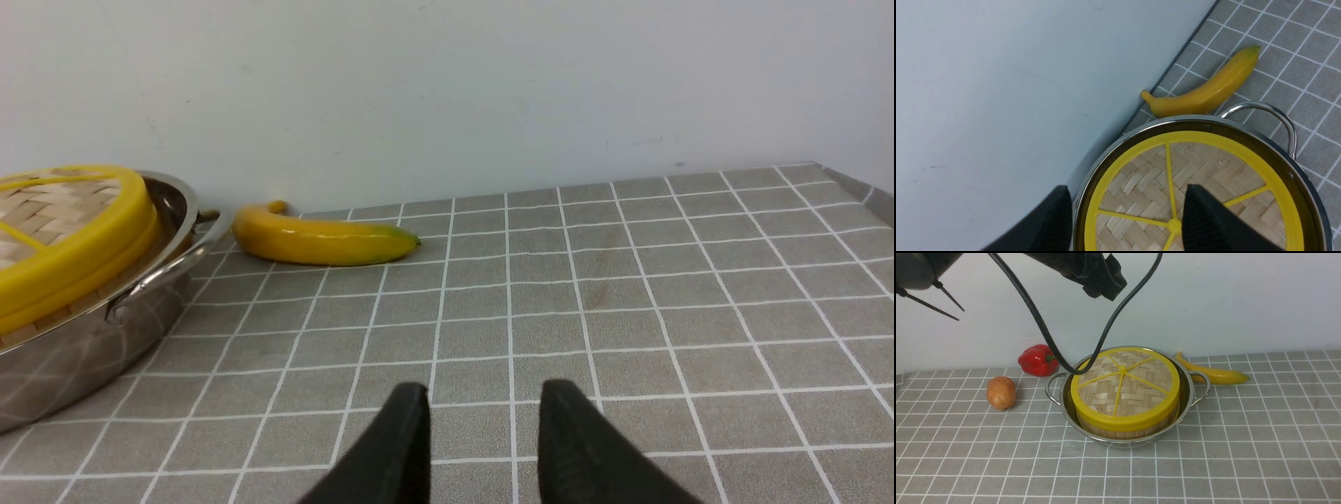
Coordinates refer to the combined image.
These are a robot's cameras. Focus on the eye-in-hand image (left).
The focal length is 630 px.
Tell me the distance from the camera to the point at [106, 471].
From the viewpoint of this photo, the point at [106, 471] is 32.6 cm away.
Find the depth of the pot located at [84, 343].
The distance between the lens and the pot located at [84, 343] is 34.5 cm.
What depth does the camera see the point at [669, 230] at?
The point at [669, 230] appears at a camera distance of 44.4 cm.
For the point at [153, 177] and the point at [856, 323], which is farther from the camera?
Looking at the point at [153, 177] and the point at [856, 323], the one further back is the point at [153, 177].
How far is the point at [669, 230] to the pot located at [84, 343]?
The 3D distance between the point at [669, 230] and the pot located at [84, 343] comes to 37.2 cm.
